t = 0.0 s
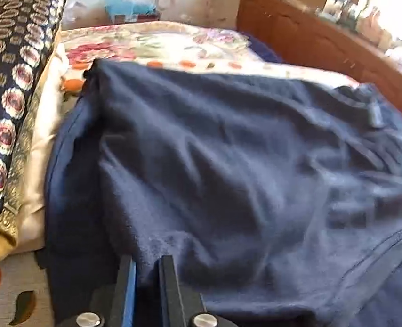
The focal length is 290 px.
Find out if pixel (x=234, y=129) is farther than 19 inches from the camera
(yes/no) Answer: no
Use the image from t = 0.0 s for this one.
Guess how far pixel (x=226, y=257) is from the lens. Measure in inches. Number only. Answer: 5.9
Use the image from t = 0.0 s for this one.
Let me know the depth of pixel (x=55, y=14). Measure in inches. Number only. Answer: 8.1
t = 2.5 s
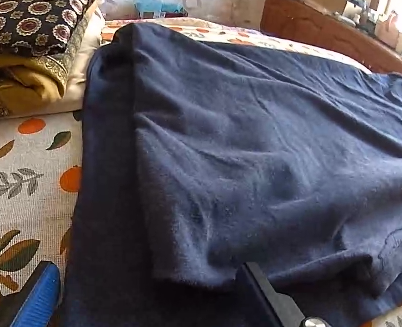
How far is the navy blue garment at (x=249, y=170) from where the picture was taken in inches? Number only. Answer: 6.4
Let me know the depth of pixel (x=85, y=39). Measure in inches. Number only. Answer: 9.0
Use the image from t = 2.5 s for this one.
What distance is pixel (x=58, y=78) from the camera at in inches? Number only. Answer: 6.7
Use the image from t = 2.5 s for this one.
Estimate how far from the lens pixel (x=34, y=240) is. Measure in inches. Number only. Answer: 4.7
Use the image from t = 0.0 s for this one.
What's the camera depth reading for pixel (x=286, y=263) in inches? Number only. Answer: 6.3
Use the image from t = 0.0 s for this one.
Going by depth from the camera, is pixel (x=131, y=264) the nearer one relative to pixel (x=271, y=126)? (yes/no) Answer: yes
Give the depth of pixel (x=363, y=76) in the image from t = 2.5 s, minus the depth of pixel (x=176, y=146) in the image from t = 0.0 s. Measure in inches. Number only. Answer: 8.4
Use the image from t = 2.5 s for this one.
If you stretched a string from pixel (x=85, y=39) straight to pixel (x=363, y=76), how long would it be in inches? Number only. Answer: 16.4
